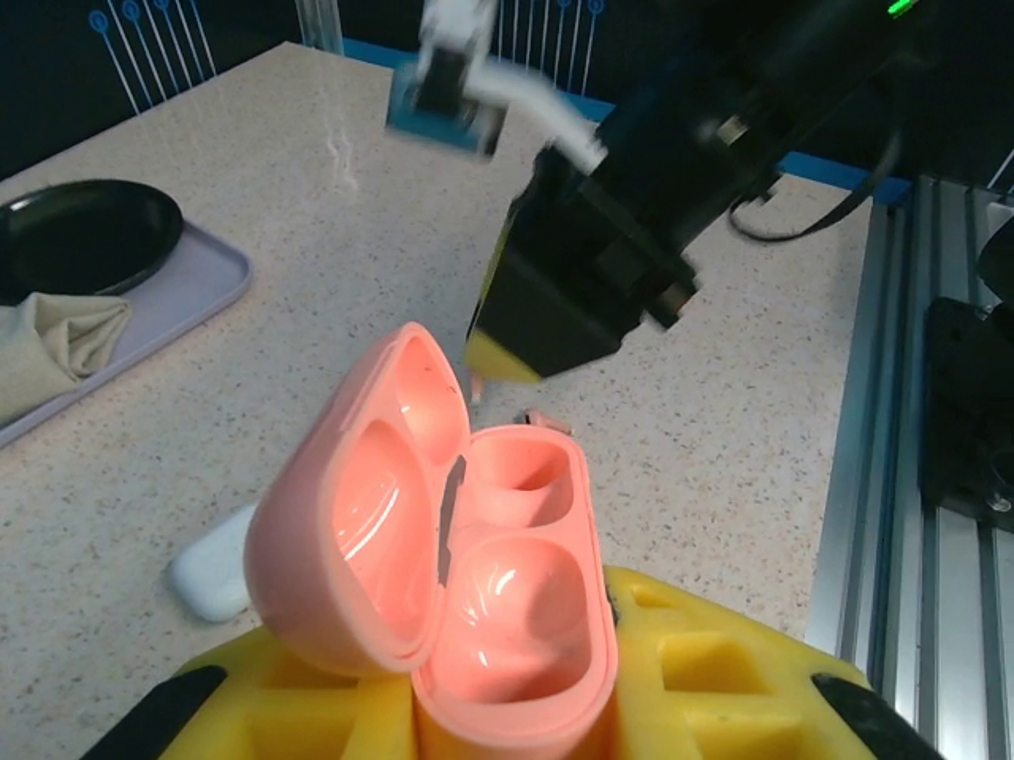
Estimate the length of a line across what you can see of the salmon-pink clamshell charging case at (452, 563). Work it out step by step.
Real size ≈ 3.9 cm
Edge pixels: (298, 449), (612, 683)
Size in pixels = sqrt((612 - 298)^2 + (683 - 449)^2) = 392 px
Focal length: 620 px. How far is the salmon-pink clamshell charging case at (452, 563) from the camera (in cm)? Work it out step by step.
Distance from the camera = focal length * real size / size in pixels = 620 * 3.9 / 392 = 6.2 cm
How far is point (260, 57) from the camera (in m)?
0.730
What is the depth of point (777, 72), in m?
0.190
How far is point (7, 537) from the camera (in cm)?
32.0
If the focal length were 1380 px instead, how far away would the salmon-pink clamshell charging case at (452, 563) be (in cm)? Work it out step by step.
Distance from the camera = focal length * real size / size in pixels = 1380 * 3.9 / 392 = 13.7 cm
